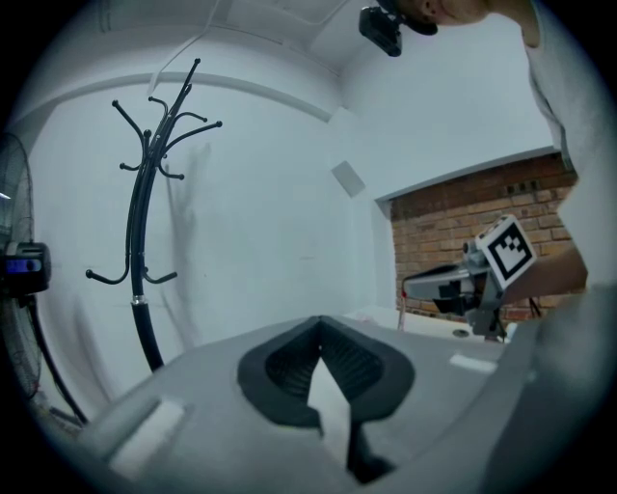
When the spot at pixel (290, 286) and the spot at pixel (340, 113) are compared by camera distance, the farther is the spot at pixel (340, 113).
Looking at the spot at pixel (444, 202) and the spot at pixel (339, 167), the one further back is the spot at pixel (339, 167).
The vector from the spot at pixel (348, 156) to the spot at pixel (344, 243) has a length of 54 centimeters.
